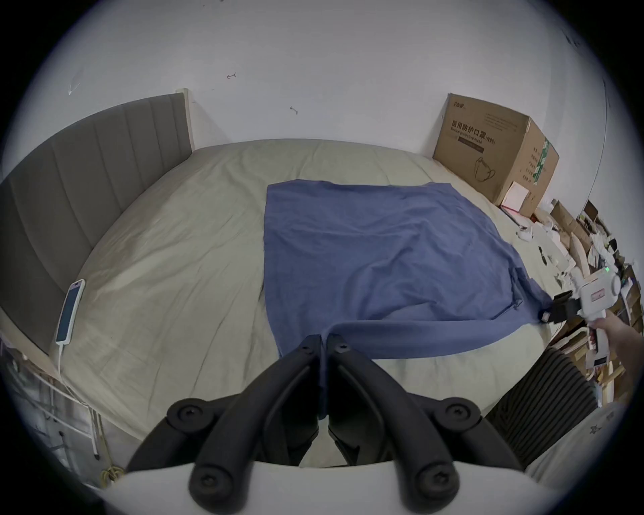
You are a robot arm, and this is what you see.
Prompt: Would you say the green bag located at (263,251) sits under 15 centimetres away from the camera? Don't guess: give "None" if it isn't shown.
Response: None

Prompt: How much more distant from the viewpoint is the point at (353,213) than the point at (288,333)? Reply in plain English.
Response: 17.8 centimetres.

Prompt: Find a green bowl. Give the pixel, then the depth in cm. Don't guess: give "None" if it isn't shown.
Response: None

